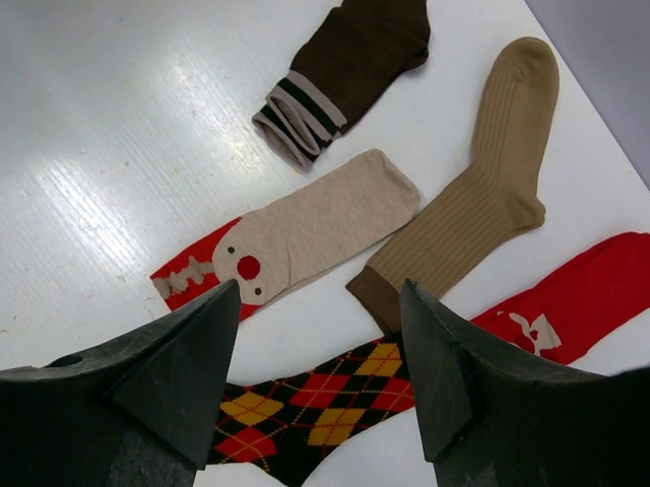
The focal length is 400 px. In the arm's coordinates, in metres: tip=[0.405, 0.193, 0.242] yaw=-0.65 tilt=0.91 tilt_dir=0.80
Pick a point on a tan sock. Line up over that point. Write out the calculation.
Tan sock: pixel (489, 205)
Spot straight below the gripper: (296, 267)
Gap right in the picture ≈ 0.189 m
Gap up in the picture ≈ 0.059 m
Picture right, in the arm's axes = (cos(yaw), sin(yaw)) = (cos(-0.65), sin(-0.65)) = (0.796, -0.605)
Picture up, in the arm's axes = (-sin(yaw), cos(yaw)) = (0.605, 0.796)
Move = gap right × picture right + gap up × picture up = 0.189 × (0.796, -0.605) + 0.059 × (0.605, 0.796) = (0.186, -0.067) m
Target = tip + move = (0.405, 0.193) + (0.186, -0.067) = (0.591, 0.126) m
Distance to move = √(0.186² + (-0.067)²) = 0.198 m
Lined up before moving (within 0.02 m)? 0.198 ≥ 0.02, so no
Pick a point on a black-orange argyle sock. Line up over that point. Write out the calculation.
Black-orange argyle sock: pixel (280, 425)
Spot straight below the gripper: (296, 267)
Gap right in the picture ≈ -0.015 m
Gap up in the picture ≈ -0.144 m
Picture right, in the arm's axes = (cos(yaw), sin(yaw)) = (cos(-0.65), sin(-0.65)) = (0.796, -0.605)
Picture up, in the arm's axes = (-sin(yaw), cos(yaw)) = (0.605, 0.796)
Move = gap right × picture right + gap up × picture up = -0.015 × (0.796, -0.605) + (-0.144) × (0.605, 0.796) = (-0.099, -0.106) m
Target = tip + move = (0.405, 0.193) + (-0.099, -0.106) = (0.306, 0.087) m
Distance to move = √((-0.099)² + (-0.106)²) = 0.145 m
Lined up before moving (within 0.02 m)? 0.145 ≥ 0.02, so no
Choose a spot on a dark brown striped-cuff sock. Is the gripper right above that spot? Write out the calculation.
Dark brown striped-cuff sock: pixel (369, 41)
Spot straight below the gripper: (296, 267)
Gap right in the picture ≈ 0.067 m
Gap up in the picture ≈ 0.212 m
Picture right, in the arm's axes = (cos(yaw), sin(yaw)) = (cos(-0.65), sin(-0.65)) = (0.796, -0.605)
Picture up, in the arm's axes = (-sin(yaw), cos(yaw)) = (0.605, 0.796)
Move = gap right × picture right + gap up × picture up = 0.067 × (0.796, -0.605) + 0.212 × (0.605, 0.796) = (0.182, 0.128) m
Target = tip + move = (0.405, 0.193) + (0.182, 0.128) = (0.587, 0.321) m
Distance to move = √(0.182² + 0.128²) = 0.223 m
Lined up (within 0.02 m)? 0.223 ≥ 0.02, so no
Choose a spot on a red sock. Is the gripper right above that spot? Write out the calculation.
Red sock: pixel (559, 319)
Spot straight below the gripper: (296, 267)
Gap right in the picture ≈ 0.264 m
Gap up in the picture ≈ -0.054 m
Picture right, in the arm's axes = (cos(yaw), sin(yaw)) = (cos(-0.65), sin(-0.65)) = (0.796, -0.605)
Picture up, in the arm's axes = (-sin(yaw), cos(yaw)) = (0.605, 0.796)
Move = gap right × picture right + gap up × picture up = 0.264 × (0.796, -0.605) + (-0.054) × (0.605, 0.796) = (0.177, -0.203) m
Target = tip + move = (0.405, 0.193) + (0.177, -0.203) = (0.582, -0.010) m
Distance to move = √(0.177² + (-0.203)²) = 0.269 m
Lined up (within 0.02 m)? 0.269 ≥ 0.02, so no
